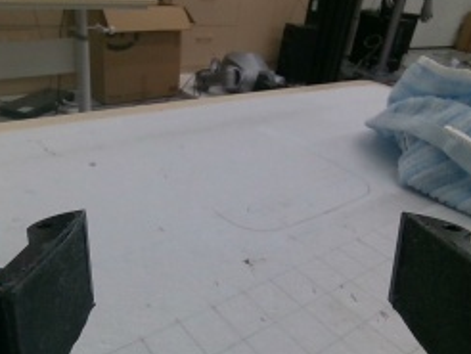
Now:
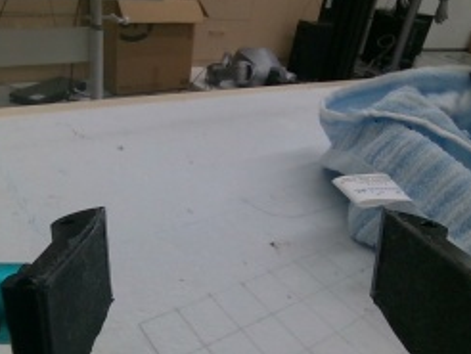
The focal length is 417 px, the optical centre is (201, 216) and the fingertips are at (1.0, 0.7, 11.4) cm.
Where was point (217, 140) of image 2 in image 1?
[195, 152]
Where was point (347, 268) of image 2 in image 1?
[325, 285]
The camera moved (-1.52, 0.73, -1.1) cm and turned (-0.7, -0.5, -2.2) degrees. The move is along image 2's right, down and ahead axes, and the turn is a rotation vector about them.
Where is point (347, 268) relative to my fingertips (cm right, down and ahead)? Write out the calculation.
Same point in image 1: (325, 285)
Lens distortion: small
Corrected for the turn = (325, 285) rotated by (0.7, 0.5, 2.2) degrees = (326, 285)
Disparity in x = 326 − 347 = -21 px
Pixels from centre = 326 − 201 = 125 px
Depth = (focal length × move right − pixels from centre × move ahead) / disparity = (417 × (-1.52) − 125 × (-1.1)) / (-21) = (-633.84 − (-137.5)) / (-21) = -496.34 / (-21) = 23.6 cm
Right of the camera = (x − centre x) × depth / focal length = (347 − 201) × 23.6 / 417 = 8.3 cm
Down from the camera = (y − centre y) × depth / focal length = (268 − 216) × 23.6 / 417 = 2.9 cm
From the fingertips = (right, down, depth) − fingertips = (8.3, 2.9, 23.6) − (1.0, 0.7, 11.4) = (7.3, 2.2, 12.2) cm
Would the fingertips close on that exact spot? no
